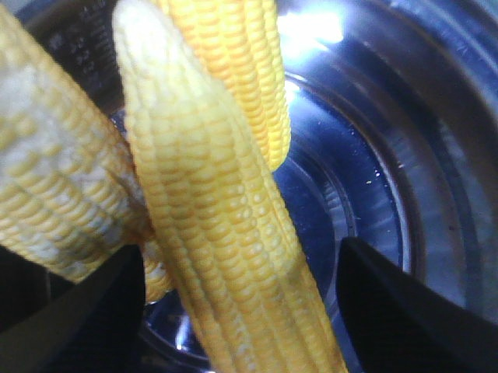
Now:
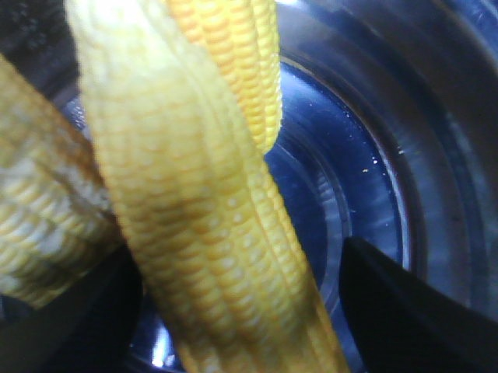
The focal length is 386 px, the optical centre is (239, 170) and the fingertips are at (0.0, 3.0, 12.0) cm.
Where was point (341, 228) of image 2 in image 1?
[348, 233]
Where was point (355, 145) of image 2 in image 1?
[359, 159]
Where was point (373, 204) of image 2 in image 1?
[376, 212]
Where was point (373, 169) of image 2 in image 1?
[375, 180]
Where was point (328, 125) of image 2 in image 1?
[335, 141]
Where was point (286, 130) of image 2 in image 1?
[297, 146]
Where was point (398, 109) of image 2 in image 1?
[395, 126]
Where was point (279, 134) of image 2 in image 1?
[290, 149]
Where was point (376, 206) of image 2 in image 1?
[378, 213]
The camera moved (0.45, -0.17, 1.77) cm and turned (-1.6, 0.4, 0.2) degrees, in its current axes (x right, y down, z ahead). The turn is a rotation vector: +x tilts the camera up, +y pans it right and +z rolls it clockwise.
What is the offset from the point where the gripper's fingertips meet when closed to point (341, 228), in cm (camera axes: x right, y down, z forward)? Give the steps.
Match in image 1: (348, 233)
Lens distortion: small
Corrected for the turn = (348, 233) rotated by (1.6, -0.4, -0.2) degrees = (345, 221)
Parallax in y = 221 - 228 = -7 px, too small to triangulate
Depth ≈ 18.7 cm
Right of the camera = (x - centre x) × depth / focal length = (341 - 239) × 18.7 / 386 = 4.9 cm
Down from the camera = (y - centre y) × depth / focal length = (228 - 170) × 18.7 / 386 = 2.8 cm
Offset = (right, down, depth) - fingertips = (4.9, 2.8, 18.7) - (0.0, 3.0, 12.0) = (4.9, -0.2, 6.7) cm
Between the fingers? no
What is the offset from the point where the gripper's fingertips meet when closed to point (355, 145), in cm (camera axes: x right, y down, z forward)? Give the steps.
Match in image 1: (359, 159)
Lens distortion: small
Corrected for the turn = (359, 159) rotated by (1.6, -0.4, -0.2) degrees = (356, 148)
Parallax in y = 148 - 145 = 3 px, too small to triangulate
Depth ≈ 18.9 cm
Right of the camera = (x - centre x) × depth / focal length = (355 - 239) × 18.9 / 386 = 5.7 cm
Down from the camera = (y - centre y) × depth / focal length = (145 - 170) × 18.9 / 386 = -1.2 cm
Offset = (right, down, depth) - fingertips = (5.7, -1.2, 18.9) - (0.0, 3.0, 12.0) = (5.7, -4.2, 6.9) cm
Between the fingers? no
